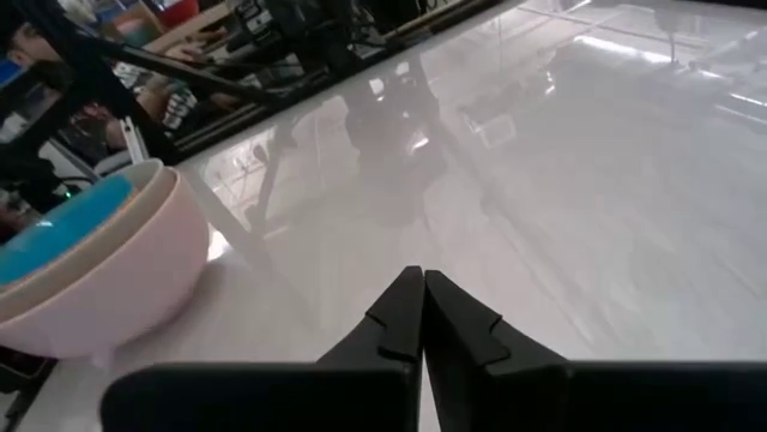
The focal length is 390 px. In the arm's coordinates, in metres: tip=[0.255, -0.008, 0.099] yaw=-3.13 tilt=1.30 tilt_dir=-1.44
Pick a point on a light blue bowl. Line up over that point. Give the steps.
Light blue bowl: at (38, 245)
Going straight down, the gripper lands at: (494, 426)
Gap right in the picture ≈ -0.347 m
Gap up in the picture ≈ 0.176 m
Picture right, in the arm's axes = (cos(yaw), sin(yaw)) = (cos(-3.13), sin(-3.13)) = (-1.000, -0.012)
Picture up, in the arm's axes = (-sin(yaw), cos(yaw)) = (0.012, -1.000)
Move = gap right · picture right + gap up · picture up = -0.347 · (-1.000, -0.012) + 0.176 · (0.012, -1.000) = (0.349, -0.172) m
New position = tip + move = (0.255, -0.008) + (0.349, -0.172) = (0.604, -0.180) m
Distance to move = √(0.349² + (-0.172)²) = 0.389 m
Lined up before moving (within 0.02 m)? 0.389 ≥ 0.02, so no
